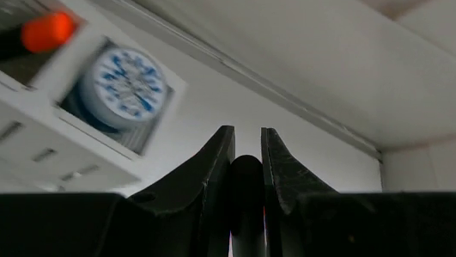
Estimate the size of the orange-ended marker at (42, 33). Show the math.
True size ≈ 4.5 cm
Edge pixels: (21, 41), (74, 23)
Apparent size = √((74 - 21)² + (41 - 23)²) = 56 px
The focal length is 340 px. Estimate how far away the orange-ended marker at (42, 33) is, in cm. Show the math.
Depth = focal length · true size / apparent size = 340 · 4.5 / 56 = 27.3 cm
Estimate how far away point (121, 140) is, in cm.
27.0
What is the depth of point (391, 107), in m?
0.746
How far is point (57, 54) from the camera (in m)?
0.248
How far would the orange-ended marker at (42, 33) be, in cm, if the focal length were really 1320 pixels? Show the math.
Depth = focal length · true size / apparent size = 1320 · 4.5 / 56 = 106.1 cm
